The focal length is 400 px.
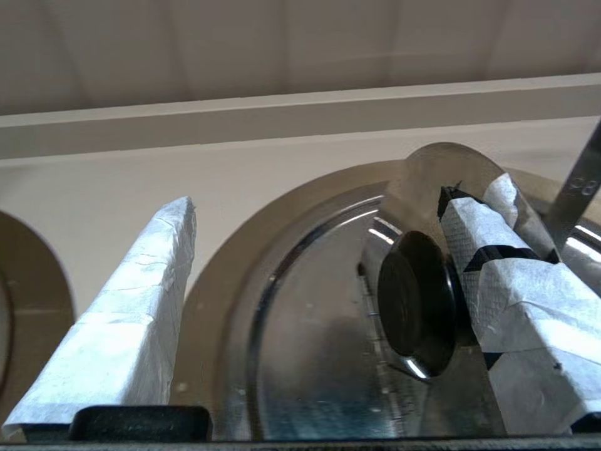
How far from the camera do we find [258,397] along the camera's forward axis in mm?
181

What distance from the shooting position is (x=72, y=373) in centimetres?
6.6

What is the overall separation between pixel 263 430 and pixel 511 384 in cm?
12.0

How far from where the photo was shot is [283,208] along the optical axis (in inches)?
9.73

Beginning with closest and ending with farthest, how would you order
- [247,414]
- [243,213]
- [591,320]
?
[591,320] < [247,414] < [243,213]

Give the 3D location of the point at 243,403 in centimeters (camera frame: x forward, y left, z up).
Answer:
(17.8, 2.6, -7.9)

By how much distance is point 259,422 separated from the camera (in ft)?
0.57

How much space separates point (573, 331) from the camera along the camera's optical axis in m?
0.08

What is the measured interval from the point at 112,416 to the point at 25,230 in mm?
231

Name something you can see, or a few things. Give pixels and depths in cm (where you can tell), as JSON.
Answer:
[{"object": "stainless lid", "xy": [312, 351], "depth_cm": 19.5}, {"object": "black knob", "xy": [416, 300]}, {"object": "bronze-grey flange", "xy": [231, 250], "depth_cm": 22.6}]

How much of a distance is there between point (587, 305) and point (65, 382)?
0.324 feet

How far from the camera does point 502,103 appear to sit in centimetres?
30.6

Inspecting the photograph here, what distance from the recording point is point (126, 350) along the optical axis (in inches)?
2.81

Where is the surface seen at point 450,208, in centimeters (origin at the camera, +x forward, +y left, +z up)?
(12.0, -4.4, 0.5)

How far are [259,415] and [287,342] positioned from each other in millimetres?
36

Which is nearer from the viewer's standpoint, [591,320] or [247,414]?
[591,320]

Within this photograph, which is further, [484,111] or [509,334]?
[484,111]

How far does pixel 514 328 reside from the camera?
3.30 inches
